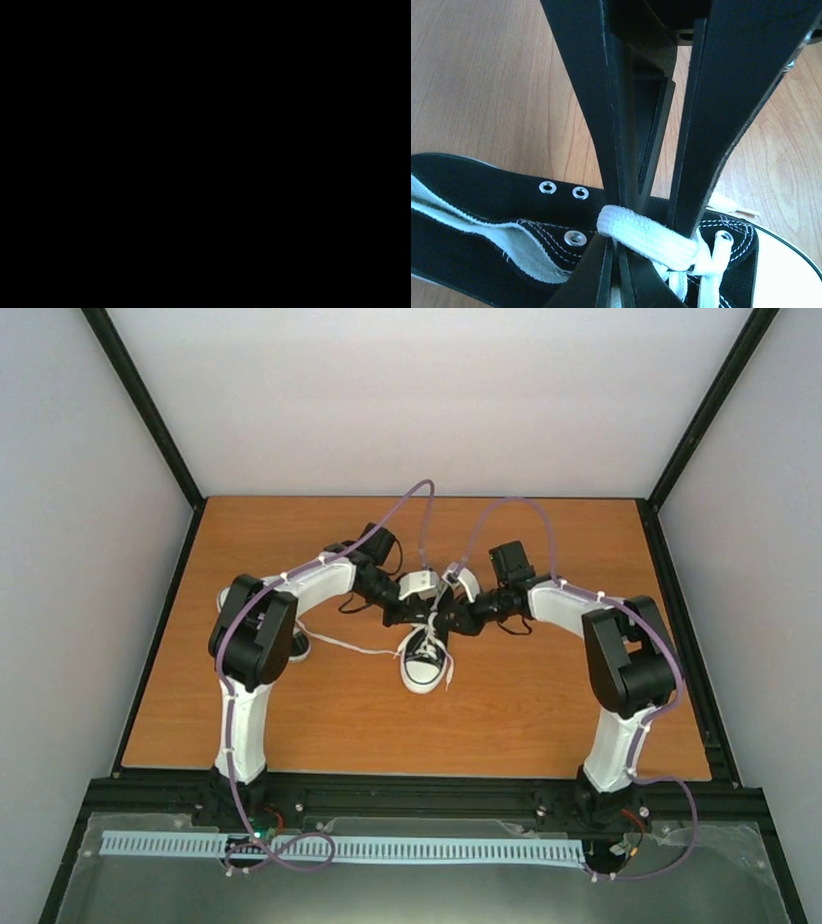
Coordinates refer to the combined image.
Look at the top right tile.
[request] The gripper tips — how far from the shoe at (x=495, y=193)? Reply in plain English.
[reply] Distance from the claw tips to the shoe at (x=495, y=193) is estimated at 66 mm.
